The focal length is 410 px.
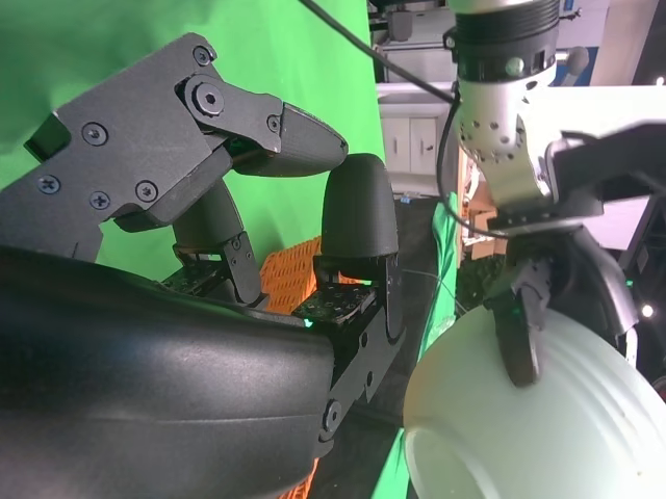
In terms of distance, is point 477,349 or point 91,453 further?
point 477,349

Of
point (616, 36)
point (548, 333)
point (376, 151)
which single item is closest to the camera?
point (548, 333)

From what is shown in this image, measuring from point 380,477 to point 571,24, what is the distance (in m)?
5.460

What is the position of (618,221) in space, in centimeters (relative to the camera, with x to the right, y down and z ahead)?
(179.8, -16.9, 257.0)

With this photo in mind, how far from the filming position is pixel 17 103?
21.9 centimetres

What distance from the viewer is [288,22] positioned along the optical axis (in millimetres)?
466

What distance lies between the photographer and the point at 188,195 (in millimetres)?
89

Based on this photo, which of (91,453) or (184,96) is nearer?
(91,453)

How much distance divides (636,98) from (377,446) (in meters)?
2.226

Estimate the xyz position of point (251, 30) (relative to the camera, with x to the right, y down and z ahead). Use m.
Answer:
(-0.087, -0.218, 0.402)

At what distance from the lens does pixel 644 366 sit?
5.512 meters

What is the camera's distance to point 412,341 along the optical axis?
3.559 ft

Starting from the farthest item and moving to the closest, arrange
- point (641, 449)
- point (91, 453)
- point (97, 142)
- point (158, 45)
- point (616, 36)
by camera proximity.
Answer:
point (616, 36) → point (158, 45) → point (641, 449) → point (97, 142) → point (91, 453)

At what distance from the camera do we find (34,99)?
0.745 feet

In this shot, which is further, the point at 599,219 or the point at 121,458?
the point at 599,219

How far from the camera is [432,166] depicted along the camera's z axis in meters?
2.392

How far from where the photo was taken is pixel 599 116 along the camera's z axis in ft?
7.173

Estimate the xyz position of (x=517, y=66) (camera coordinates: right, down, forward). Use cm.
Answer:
(12.4, -12.6, 27.8)

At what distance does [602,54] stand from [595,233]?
3631 millimetres

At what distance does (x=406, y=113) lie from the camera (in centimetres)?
223.3

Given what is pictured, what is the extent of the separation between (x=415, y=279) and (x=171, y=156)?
1.152 m

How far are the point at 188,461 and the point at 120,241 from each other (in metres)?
0.261

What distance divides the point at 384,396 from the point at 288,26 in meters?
0.829
